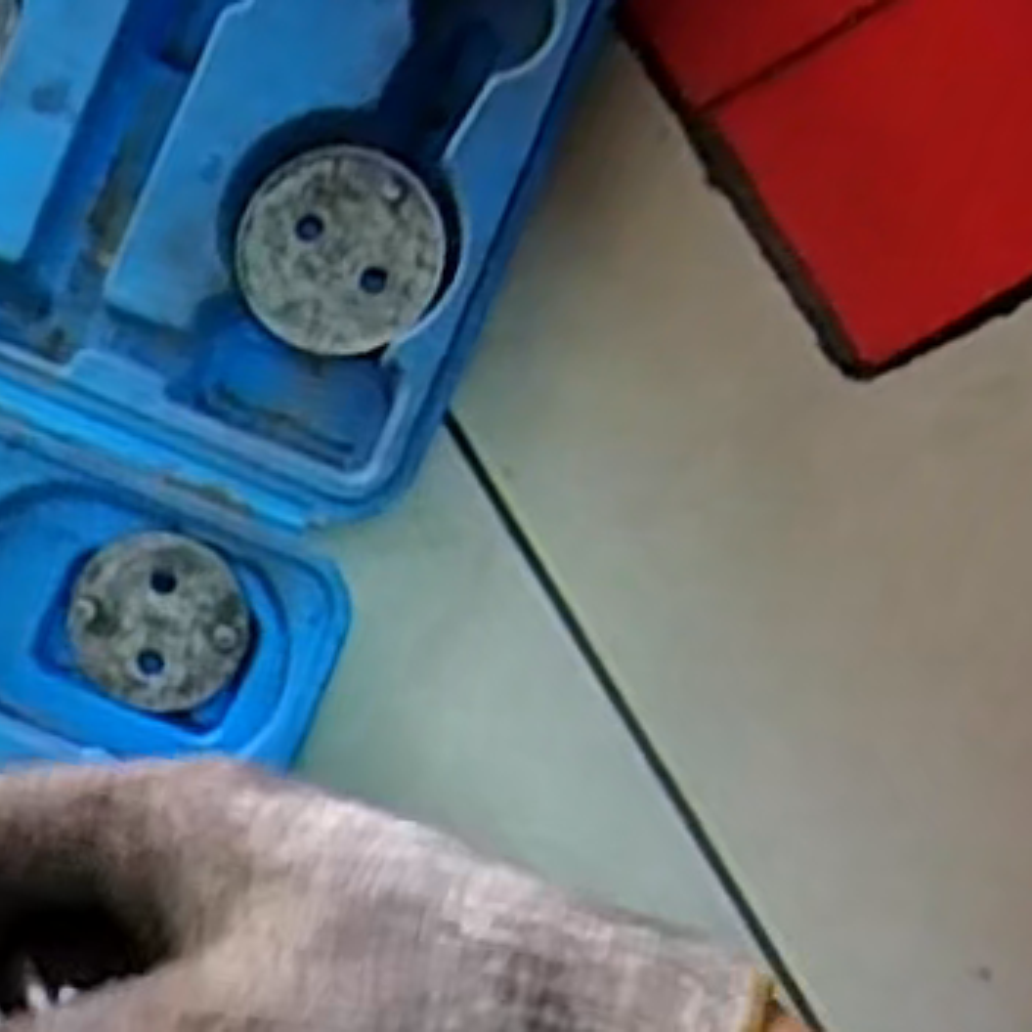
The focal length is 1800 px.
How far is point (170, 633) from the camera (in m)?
0.405
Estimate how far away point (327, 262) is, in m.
0.411
